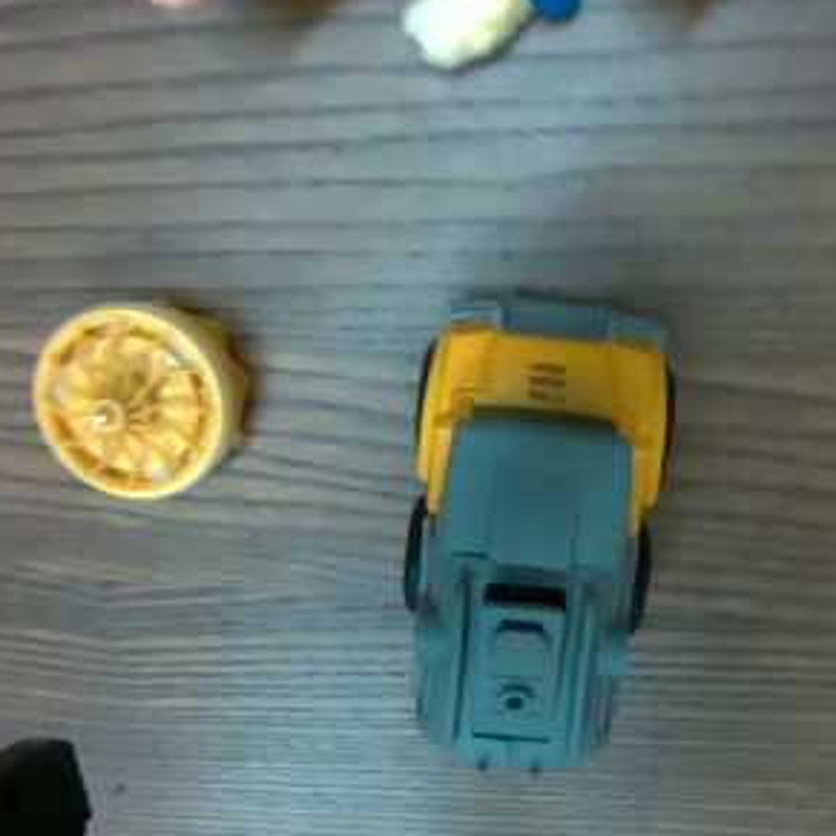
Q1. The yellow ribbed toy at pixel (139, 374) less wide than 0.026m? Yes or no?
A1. No.

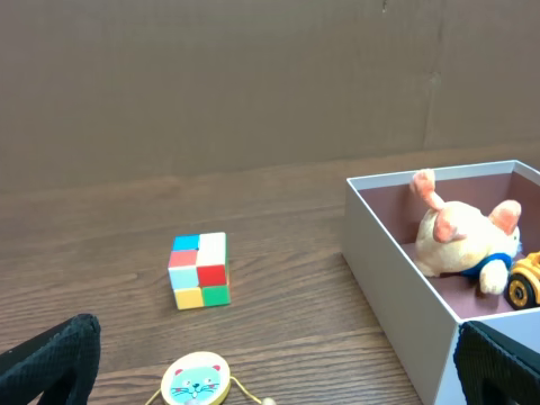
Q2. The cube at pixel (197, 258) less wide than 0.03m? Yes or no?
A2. No.

